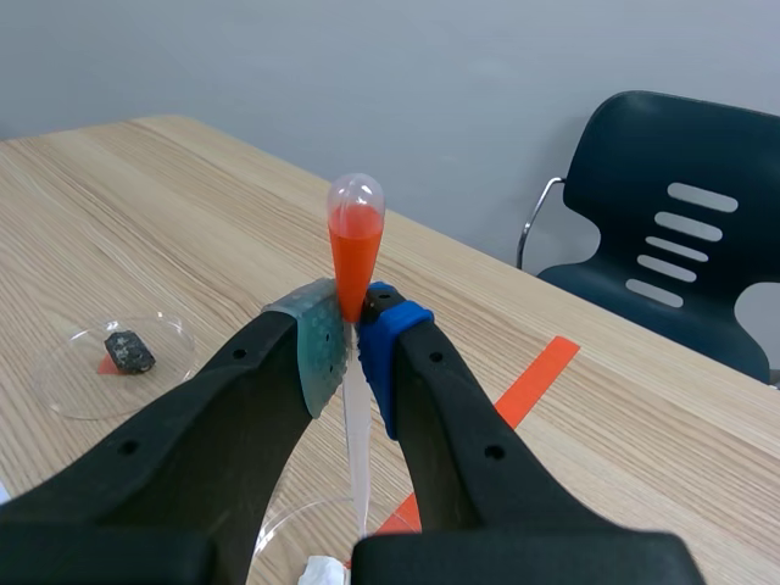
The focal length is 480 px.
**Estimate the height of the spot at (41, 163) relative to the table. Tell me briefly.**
It's 0.000 metres up.

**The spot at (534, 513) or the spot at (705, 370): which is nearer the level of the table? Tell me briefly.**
The spot at (705, 370) is lower.

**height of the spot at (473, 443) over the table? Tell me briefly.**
It's 0.181 metres up.

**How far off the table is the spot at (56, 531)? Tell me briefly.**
Its height is 0.192 metres.

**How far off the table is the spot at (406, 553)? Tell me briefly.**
Its height is 0.190 metres.

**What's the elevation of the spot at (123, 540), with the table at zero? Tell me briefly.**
It's 0.190 metres up.

